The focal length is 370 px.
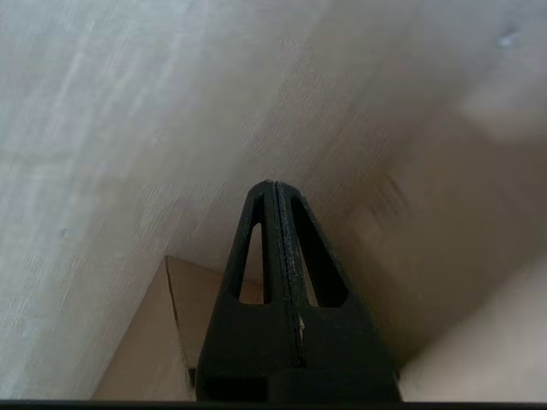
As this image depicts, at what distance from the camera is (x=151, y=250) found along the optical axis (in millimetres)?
288

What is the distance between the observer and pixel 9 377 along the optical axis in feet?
0.918

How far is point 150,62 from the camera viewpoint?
0.245m

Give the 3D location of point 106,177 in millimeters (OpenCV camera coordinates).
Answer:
(-120, -19, 257)

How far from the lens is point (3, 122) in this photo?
215mm

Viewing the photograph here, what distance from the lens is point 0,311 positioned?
0.258 m

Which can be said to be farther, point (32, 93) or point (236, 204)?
point (236, 204)

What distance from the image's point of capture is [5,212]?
0.235m

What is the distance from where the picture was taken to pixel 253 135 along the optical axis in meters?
0.300

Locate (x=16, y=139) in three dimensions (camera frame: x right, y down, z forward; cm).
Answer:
(-16.4, -4.2, 22.2)

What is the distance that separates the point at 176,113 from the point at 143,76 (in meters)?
0.035

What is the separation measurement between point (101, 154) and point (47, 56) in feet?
0.224

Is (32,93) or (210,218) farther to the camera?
(210,218)

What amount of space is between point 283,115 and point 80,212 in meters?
0.173

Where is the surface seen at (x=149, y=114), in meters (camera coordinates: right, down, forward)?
(-0.088, -0.065, 0.257)

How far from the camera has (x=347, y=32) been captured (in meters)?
0.298

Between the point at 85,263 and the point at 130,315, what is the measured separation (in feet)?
0.213

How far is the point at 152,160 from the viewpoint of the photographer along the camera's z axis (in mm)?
269

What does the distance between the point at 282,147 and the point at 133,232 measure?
14.0cm

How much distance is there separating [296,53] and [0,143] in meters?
0.216
